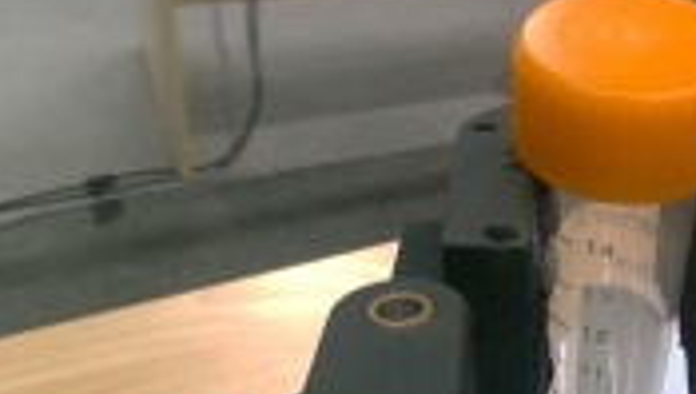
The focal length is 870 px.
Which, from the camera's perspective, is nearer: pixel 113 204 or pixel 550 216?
pixel 550 216

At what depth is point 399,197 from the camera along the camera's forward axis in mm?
1626

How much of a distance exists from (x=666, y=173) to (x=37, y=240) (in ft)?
5.145

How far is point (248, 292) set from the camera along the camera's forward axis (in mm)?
420

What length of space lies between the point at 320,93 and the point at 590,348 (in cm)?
184.4

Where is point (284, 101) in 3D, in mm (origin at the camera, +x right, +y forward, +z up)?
(-125, 1886, 204)

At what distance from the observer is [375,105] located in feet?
6.143

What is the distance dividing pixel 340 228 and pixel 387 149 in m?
0.267

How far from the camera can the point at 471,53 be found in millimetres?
2071

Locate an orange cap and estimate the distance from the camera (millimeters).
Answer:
(626, 185), 80 millimeters

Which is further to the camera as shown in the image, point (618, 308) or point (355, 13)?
point (355, 13)

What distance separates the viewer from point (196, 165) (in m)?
1.703

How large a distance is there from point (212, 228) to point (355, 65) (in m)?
0.629

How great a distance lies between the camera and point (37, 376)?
1.260 feet

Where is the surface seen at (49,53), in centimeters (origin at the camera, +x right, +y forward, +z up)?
(-65.2, 208.8, 32.5)

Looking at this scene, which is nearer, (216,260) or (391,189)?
(216,260)

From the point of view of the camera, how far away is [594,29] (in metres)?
0.084

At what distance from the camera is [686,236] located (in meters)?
0.087
